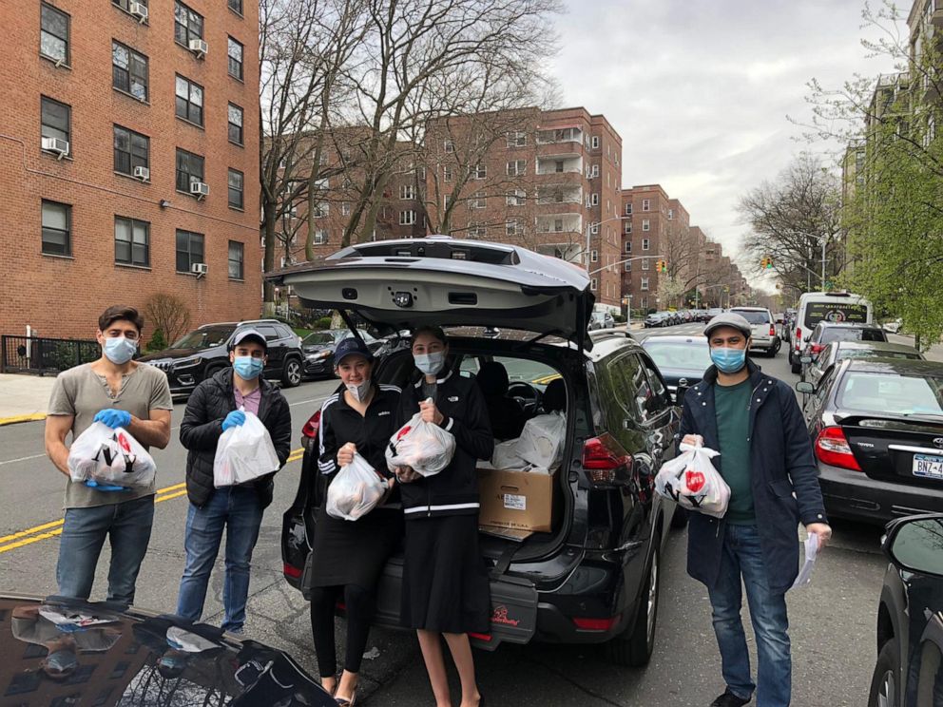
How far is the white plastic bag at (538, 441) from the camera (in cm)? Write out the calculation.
Opposite edges: (541, 414), (541, 471)
Physical size: about 29.6 cm
Size in pixels = 471 - 414 = 57 px
Focal length: about 660 px
Distance = focal length * physical size / size in pixels = 660 * 29.6 / 57 = 342.7 cm
